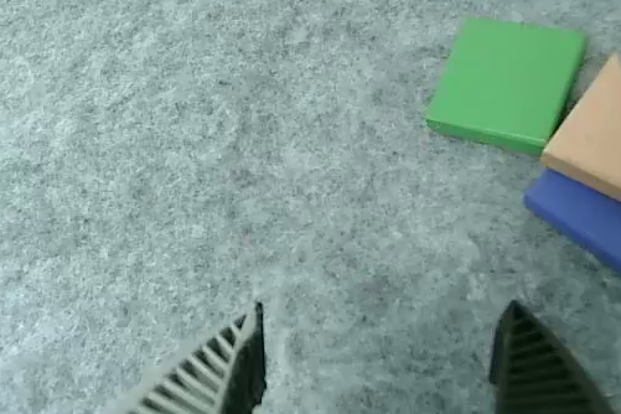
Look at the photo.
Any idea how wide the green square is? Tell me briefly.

About 3.5 cm across.

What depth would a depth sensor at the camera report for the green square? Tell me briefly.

16.3 cm from the camera.

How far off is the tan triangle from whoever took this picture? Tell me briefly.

It's roughly 14.2 cm from the lens.

